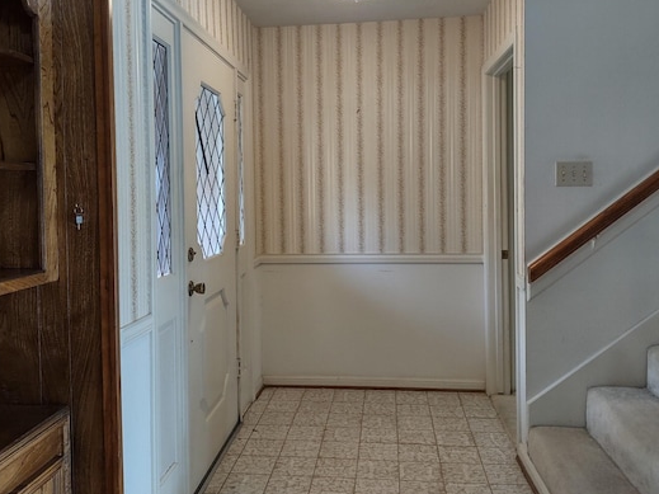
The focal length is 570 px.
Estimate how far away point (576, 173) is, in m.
2.541
